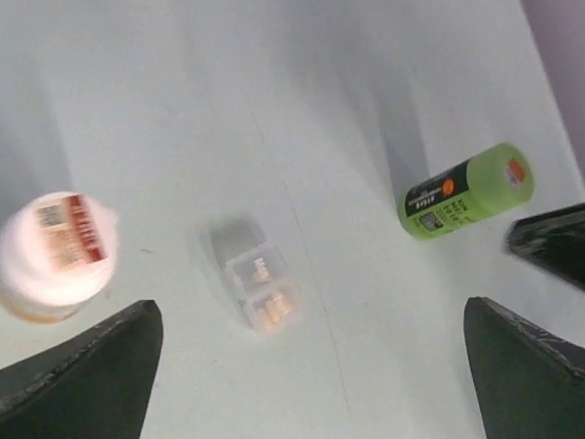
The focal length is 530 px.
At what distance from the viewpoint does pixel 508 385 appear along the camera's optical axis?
11.2cm

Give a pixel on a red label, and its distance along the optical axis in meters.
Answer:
[56,254], 0.218 meters

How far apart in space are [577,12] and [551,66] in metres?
0.073

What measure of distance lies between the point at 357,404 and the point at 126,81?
287 mm

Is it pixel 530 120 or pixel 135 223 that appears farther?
pixel 530 120

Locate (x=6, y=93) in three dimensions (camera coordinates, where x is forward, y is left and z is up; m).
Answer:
(0.333, 0.175, 0.077)

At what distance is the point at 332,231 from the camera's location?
425mm

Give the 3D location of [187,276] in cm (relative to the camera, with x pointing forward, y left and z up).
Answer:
(35.2, 7.0, -3.8)

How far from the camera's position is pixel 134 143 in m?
0.364

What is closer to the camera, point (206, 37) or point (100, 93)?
point (100, 93)

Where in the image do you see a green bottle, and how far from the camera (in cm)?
(468, 193), 40.0 cm

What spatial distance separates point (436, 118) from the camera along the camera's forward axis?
0.533m

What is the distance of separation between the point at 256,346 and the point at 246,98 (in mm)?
194

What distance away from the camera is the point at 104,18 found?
1.250 ft

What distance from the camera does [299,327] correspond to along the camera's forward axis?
38.2cm

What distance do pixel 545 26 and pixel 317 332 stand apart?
1.987 ft

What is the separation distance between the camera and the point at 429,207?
0.434 metres

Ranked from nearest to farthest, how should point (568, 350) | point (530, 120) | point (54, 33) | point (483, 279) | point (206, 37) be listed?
1. point (568, 350)
2. point (54, 33)
3. point (206, 37)
4. point (483, 279)
5. point (530, 120)

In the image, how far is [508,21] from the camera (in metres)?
0.663
